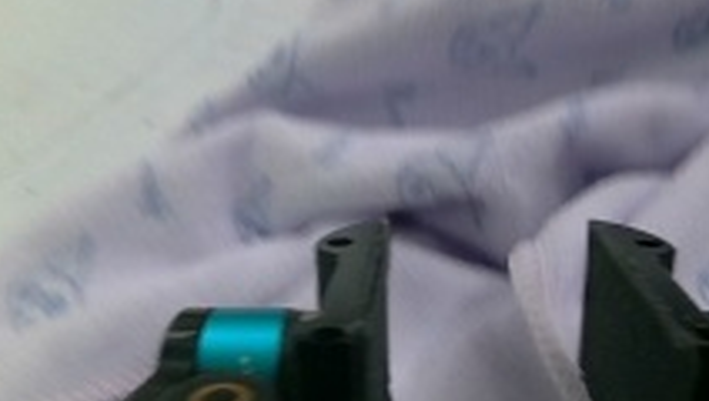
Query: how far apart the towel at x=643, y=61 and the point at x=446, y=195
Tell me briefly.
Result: Best guess: 0.062 meters.
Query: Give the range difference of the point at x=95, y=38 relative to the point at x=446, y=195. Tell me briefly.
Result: 0.100 meters farther.
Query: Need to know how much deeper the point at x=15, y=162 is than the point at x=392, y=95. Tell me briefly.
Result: I'd say 0.040 meters.
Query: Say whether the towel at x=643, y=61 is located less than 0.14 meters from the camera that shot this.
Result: no
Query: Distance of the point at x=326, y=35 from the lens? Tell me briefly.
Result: Close to 0.206 meters.
